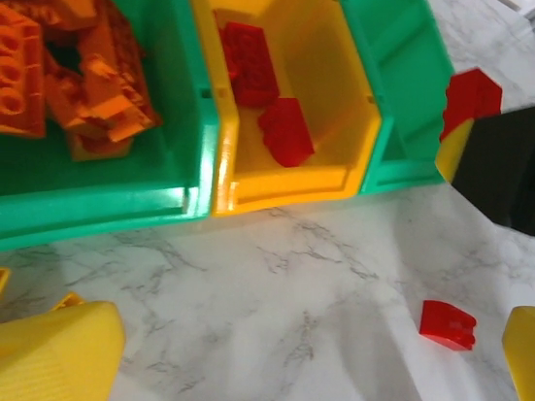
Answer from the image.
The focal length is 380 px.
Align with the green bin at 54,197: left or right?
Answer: The green bin at 54,197? left.
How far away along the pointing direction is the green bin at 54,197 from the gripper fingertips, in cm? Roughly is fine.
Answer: Around 9 cm forward.
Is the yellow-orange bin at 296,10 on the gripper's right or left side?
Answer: Left, judging by the image.
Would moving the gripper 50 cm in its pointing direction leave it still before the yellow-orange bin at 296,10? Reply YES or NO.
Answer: NO
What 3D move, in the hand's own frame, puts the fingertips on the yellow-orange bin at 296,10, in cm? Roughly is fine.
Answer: It's 2 cm left, 6 cm up and 28 cm forward in the gripper's frame.
